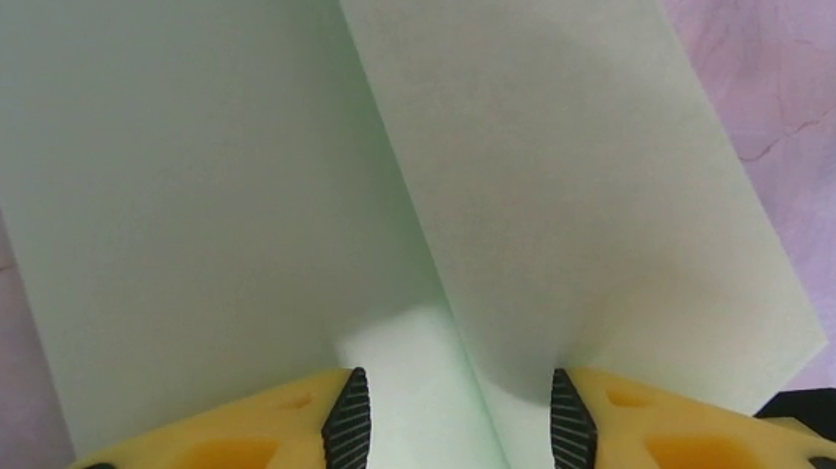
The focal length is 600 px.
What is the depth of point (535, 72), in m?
0.091
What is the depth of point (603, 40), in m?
0.094
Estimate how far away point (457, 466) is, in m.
0.122
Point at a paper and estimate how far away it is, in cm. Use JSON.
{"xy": [600, 235], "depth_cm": 10.0}
